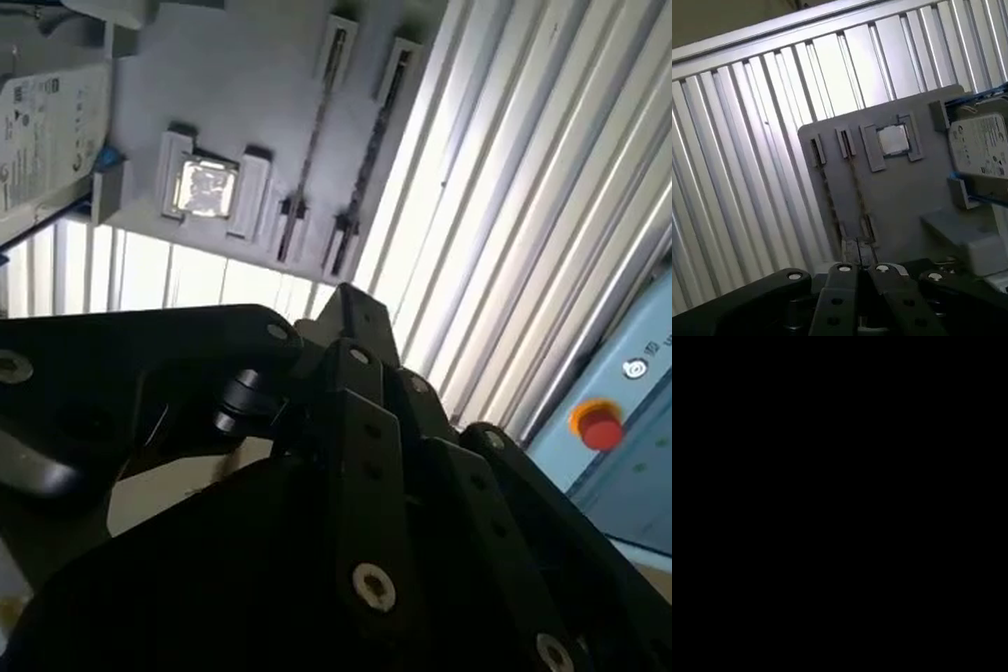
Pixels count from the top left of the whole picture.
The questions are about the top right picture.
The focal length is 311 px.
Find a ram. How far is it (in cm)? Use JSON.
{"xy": [857, 186], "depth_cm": 37.1}
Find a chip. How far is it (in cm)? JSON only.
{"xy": [894, 138], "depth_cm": 36.3}
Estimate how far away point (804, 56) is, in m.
0.371
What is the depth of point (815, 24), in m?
0.368
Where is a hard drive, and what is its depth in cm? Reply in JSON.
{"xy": [994, 157], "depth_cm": 27.9}
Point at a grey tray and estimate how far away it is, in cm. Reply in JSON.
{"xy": [897, 200], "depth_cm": 37.5}
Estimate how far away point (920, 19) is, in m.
0.373
